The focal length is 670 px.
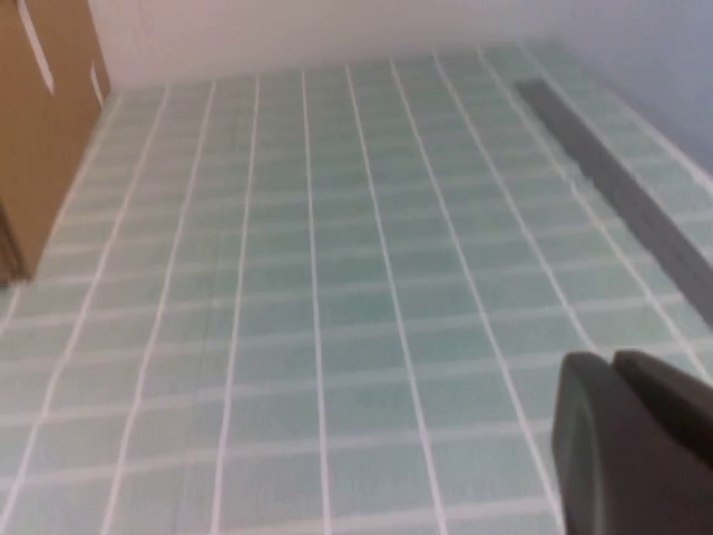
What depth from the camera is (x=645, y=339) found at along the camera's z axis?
37.1 centimetres

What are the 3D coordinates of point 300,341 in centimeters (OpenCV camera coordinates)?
(-2.7, 3.4, 38.9)

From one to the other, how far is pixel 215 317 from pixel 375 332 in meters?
0.101

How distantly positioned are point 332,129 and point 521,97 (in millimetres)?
190

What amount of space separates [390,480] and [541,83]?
0.511 meters

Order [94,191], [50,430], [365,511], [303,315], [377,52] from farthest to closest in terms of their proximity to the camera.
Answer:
[377,52], [94,191], [303,315], [50,430], [365,511]

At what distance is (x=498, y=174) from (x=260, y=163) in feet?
0.668

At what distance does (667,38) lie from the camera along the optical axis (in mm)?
789

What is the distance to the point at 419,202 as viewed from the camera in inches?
20.16

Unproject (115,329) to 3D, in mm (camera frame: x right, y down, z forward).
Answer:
(-141, 29, 412)

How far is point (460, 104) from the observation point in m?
0.658

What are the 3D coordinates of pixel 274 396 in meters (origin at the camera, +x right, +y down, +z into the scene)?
(-0.038, 0.060, 0.355)

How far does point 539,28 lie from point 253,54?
0.325 meters

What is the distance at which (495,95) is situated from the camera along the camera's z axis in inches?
26.36

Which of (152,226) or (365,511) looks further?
(152,226)

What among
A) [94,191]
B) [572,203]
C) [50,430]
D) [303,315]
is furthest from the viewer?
[94,191]

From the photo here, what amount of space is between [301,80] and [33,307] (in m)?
0.411

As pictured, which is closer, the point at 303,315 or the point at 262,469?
the point at 262,469

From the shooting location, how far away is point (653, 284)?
0.410 meters

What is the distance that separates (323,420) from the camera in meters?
0.338

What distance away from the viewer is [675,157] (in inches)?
21.26

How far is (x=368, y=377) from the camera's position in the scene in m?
0.362

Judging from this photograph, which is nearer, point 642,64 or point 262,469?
point 262,469
